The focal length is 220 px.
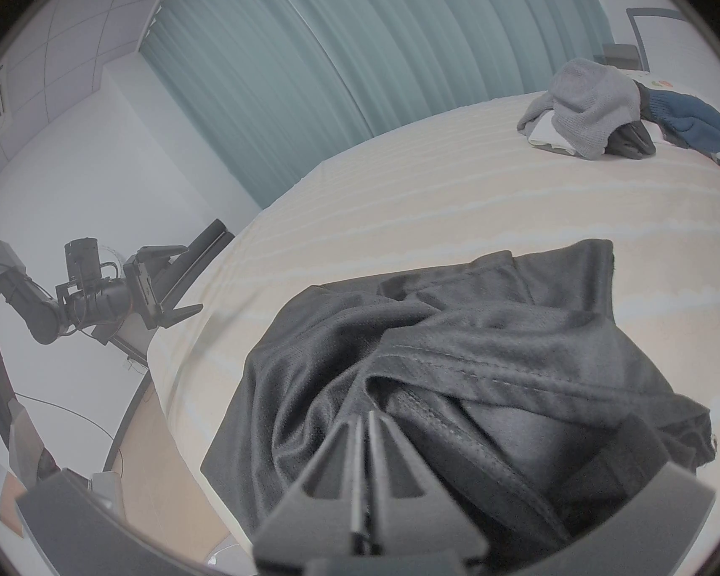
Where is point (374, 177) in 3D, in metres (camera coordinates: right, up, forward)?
(0.033, 0.252, 0.470)

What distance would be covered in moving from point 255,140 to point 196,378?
82.97 inches

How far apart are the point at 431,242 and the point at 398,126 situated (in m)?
1.44

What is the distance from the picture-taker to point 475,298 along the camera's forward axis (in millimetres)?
133

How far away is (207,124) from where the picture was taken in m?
1.60

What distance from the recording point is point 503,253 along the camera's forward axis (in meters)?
0.14

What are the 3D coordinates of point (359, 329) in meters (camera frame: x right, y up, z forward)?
(0.000, -0.024, 0.126)

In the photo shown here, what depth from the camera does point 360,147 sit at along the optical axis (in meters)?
1.04

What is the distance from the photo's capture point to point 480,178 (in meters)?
0.26

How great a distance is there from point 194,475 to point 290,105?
196.4cm

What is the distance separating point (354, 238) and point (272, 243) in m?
0.28

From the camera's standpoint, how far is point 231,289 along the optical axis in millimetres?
432

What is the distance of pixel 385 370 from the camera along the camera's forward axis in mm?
89

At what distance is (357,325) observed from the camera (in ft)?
0.41

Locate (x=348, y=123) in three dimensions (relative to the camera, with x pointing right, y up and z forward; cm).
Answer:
(-7.8, 113.7, 131.4)

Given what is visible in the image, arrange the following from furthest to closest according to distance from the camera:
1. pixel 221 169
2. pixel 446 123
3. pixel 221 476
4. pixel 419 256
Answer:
pixel 221 169, pixel 446 123, pixel 419 256, pixel 221 476

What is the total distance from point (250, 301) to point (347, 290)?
214 mm

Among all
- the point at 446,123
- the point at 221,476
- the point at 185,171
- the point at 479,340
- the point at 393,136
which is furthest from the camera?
the point at 185,171

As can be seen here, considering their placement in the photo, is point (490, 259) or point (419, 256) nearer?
point (490, 259)

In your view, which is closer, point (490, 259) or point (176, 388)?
point (490, 259)

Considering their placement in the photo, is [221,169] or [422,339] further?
[221,169]

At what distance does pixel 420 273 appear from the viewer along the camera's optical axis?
0.568ft

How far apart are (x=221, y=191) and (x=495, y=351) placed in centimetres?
263.5
